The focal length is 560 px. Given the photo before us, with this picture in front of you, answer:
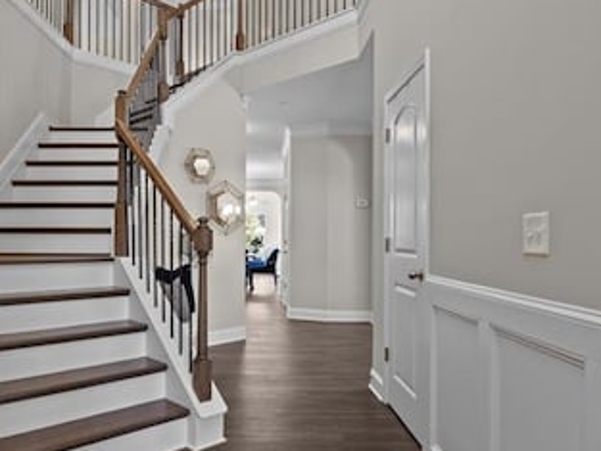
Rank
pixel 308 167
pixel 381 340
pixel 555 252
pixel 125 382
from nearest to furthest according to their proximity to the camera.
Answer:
pixel 555 252
pixel 125 382
pixel 381 340
pixel 308 167

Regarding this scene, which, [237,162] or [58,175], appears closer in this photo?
[58,175]

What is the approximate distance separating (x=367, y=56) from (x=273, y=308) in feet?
16.9

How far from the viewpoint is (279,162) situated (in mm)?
11856

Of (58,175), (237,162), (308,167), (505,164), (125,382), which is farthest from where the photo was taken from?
(308,167)

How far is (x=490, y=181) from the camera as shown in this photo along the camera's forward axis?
2088mm

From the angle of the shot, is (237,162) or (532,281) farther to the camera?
(237,162)

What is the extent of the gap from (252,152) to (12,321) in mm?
7815

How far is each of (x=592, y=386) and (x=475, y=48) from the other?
4.51 feet

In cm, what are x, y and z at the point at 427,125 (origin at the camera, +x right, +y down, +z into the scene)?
(61, -48, 279)

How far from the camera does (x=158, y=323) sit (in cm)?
306

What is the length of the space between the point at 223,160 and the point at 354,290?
2.81 m

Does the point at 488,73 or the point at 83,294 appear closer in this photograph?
the point at 488,73

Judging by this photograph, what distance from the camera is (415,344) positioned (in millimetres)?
3098

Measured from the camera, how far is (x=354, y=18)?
5.25m

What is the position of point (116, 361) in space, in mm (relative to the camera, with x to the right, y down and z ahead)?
(-1013, 747, 2944)

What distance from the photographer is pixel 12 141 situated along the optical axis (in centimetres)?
475

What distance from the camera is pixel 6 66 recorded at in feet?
15.2

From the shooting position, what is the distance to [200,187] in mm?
5859

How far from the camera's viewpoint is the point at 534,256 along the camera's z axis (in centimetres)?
174

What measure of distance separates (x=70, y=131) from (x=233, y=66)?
1.90 m

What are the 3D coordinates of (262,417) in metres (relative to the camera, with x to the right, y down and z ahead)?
(-0.24, 1.18, 3.37)

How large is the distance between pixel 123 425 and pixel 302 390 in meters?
1.74
